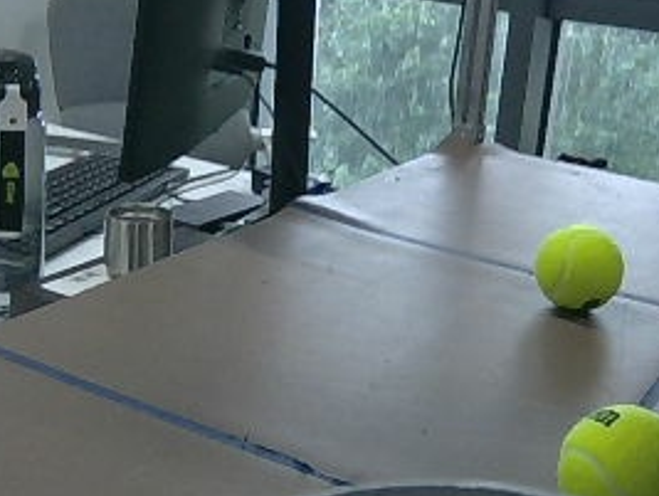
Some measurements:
[request] What's the distance to the surface at (482, 462) from the camera position? Tell me briefly.
[reply] Maybe 0.657 meters.
[request] Based on this photo, what's the distance between the surface at (361, 210) and the surface at (482, 462)? Tell me briefly.
[reply] I get 0.489 meters.
[request] How much farther from the camera is the surface at (361, 210) than the surface at (502, 403)? Tell me briefly.
[reply] Estimated 0.383 meters.
[request] When you look at this picture and think about how far things are from the camera, which would you say is nearer, the surface at (132, 178) or the surface at (287, 11)? Tell me briefly.
[reply] The surface at (132, 178), it seems.
[request] In this photo, does the surface at (77, 220) lie less than 3 meters from the point the shot was taken from? (yes/no)
[reply] yes
